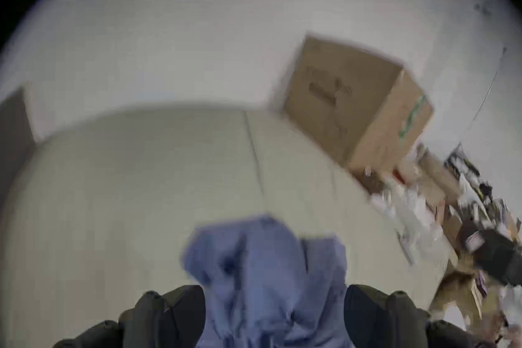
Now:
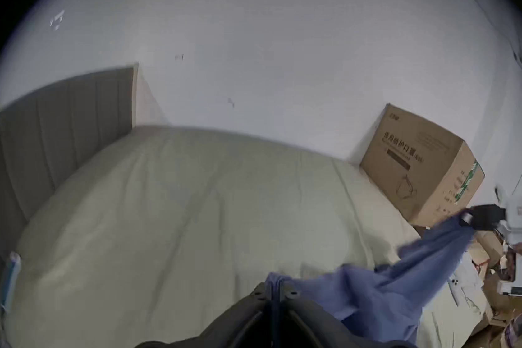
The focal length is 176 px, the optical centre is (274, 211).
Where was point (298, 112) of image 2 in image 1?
[194, 65]
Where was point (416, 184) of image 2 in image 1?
[345, 122]
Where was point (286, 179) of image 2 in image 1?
[171, 150]
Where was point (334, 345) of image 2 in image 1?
on the gripper
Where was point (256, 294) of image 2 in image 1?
on the gripper
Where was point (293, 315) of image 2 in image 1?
on the gripper
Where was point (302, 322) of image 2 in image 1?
on the gripper
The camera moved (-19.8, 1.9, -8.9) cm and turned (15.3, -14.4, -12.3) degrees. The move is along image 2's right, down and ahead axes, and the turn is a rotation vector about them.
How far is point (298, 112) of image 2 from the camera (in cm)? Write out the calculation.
In image 1: (194, 65)
Lens distortion: too large to triangulate
Estimated depth ≈ 89.7 cm
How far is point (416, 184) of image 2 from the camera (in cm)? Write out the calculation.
In image 1: (345, 122)
Lens distortion: too large to triangulate
Estimated depth ≈ 69.0 cm
